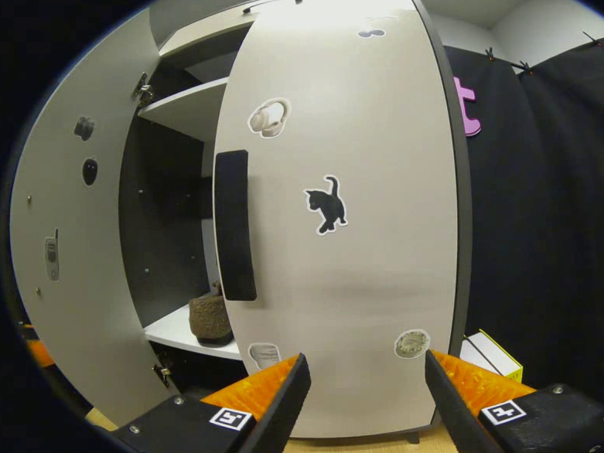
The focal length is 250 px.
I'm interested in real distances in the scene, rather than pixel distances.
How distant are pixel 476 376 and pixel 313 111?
280mm

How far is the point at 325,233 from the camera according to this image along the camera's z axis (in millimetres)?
238

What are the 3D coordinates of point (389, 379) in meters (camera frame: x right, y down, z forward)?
(0.097, 0.219, 0.239)

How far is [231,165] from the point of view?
20.6cm

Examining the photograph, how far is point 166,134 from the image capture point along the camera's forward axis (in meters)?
0.506

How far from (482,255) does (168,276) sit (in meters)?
0.975

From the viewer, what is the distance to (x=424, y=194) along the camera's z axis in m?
0.222

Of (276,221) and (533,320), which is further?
(533,320)

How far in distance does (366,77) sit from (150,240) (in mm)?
519

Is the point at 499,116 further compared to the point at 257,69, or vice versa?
the point at 499,116

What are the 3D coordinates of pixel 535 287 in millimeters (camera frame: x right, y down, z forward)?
(902, 270, 617)

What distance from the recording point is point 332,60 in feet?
0.746

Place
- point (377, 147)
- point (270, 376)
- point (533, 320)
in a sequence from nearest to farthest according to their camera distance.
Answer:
point (270, 376) → point (377, 147) → point (533, 320)

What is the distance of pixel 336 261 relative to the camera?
0.238 meters

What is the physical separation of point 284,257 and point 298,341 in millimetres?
112

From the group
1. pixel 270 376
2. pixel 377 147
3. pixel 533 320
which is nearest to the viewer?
pixel 270 376

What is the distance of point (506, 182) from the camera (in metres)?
0.670

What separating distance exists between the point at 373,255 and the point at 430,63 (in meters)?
0.275

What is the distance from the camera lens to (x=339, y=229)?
0.773 feet

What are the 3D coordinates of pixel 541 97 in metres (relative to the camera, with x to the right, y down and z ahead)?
(0.952, -0.685, 0.527)

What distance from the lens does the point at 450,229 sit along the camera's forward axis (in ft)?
0.722

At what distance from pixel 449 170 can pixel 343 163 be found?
4.40 inches
